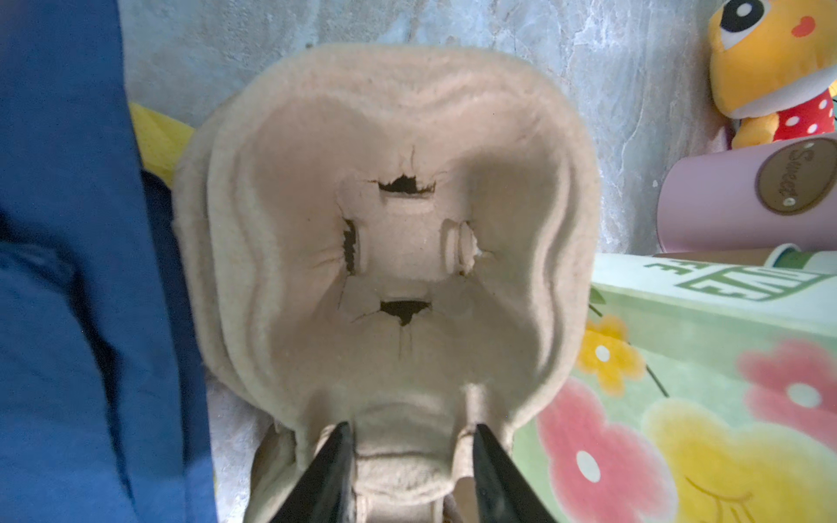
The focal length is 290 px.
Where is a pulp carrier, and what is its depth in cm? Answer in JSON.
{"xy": [398, 135], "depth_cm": 8.0}
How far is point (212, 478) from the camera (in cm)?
9.1
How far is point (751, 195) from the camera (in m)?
0.236
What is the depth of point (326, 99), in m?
0.071
